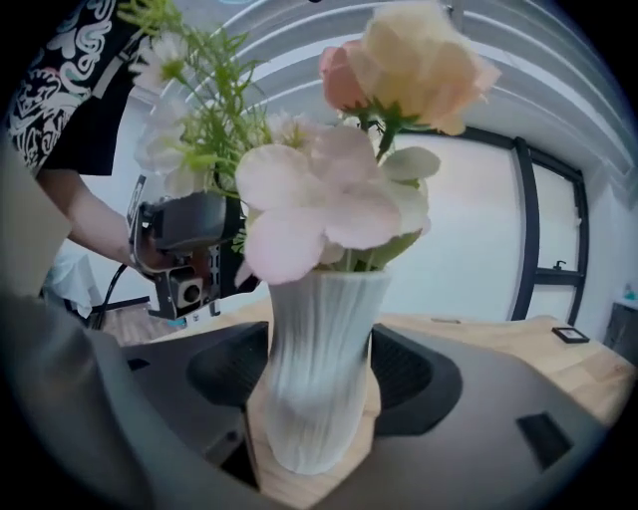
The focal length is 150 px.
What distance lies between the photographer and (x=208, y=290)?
0.143 metres

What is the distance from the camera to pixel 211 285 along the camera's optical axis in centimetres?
14.4

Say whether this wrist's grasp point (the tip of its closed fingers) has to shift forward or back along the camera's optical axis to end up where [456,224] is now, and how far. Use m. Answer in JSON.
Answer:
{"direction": "forward", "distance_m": 0.590}

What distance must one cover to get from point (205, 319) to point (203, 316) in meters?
0.039

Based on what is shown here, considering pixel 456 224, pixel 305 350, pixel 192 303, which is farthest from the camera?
pixel 456 224

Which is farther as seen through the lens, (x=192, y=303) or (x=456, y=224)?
(x=456, y=224)

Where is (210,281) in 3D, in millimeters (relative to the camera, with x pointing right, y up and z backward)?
(-119, -33, -142)

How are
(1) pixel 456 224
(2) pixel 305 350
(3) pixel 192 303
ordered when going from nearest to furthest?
1. (2) pixel 305 350
2. (3) pixel 192 303
3. (1) pixel 456 224

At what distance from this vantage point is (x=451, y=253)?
71.5cm

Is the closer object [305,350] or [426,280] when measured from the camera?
[305,350]

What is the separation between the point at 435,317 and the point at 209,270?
70.5cm

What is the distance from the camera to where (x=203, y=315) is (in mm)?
1284

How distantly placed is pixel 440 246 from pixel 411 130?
770 mm

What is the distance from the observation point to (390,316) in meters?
0.520

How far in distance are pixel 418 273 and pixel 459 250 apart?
0.289m

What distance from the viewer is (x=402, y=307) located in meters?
0.827

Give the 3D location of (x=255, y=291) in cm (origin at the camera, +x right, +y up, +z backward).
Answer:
(-54.3, -34.1, -120.8)

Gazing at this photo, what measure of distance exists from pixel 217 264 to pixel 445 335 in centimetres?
60.1

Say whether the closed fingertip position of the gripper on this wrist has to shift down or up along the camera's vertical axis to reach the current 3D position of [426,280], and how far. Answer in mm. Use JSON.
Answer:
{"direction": "down", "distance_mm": 118}

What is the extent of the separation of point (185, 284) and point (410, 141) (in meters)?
1.211

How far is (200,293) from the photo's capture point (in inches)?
5.20

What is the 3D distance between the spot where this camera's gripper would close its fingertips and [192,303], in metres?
0.124

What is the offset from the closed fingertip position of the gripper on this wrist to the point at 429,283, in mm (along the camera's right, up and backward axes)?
(658, -136, -661)

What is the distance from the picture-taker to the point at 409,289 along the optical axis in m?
0.811

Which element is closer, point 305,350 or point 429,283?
point 305,350

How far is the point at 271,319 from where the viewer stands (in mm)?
441

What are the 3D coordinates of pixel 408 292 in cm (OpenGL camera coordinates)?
(53.5, -24.6, -81.3)
